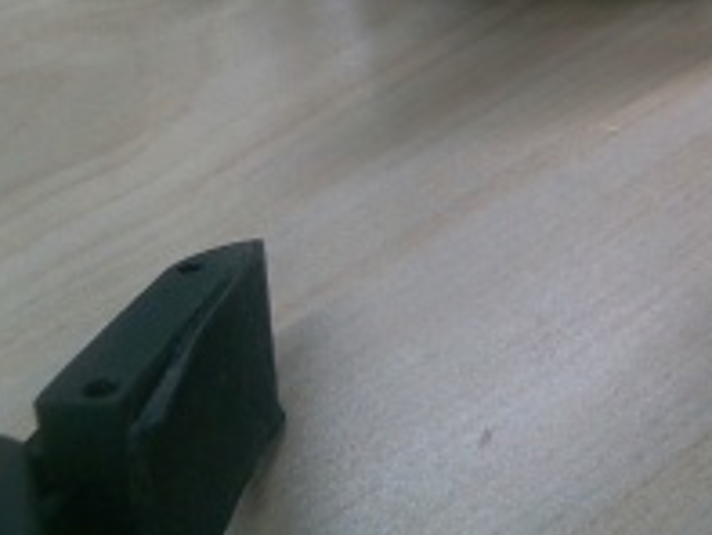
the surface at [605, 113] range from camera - 127 mm
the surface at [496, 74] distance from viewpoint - 134 mm
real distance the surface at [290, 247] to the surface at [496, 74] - 47 mm
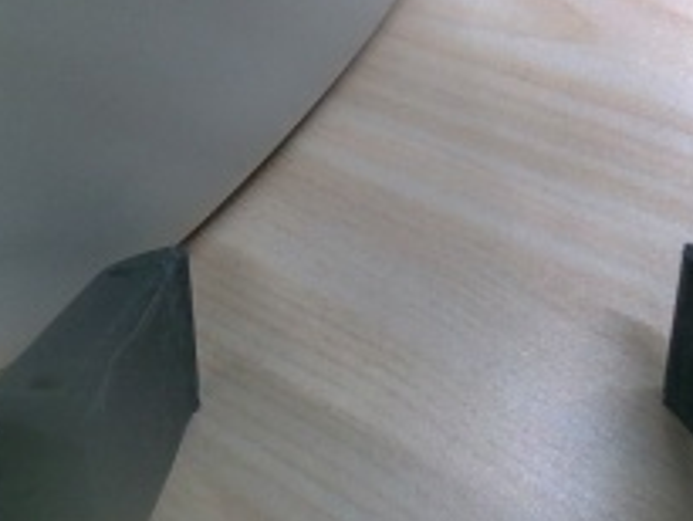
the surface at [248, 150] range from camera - 130 mm
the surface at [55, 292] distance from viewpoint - 102 mm
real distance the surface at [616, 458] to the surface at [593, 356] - 15 mm
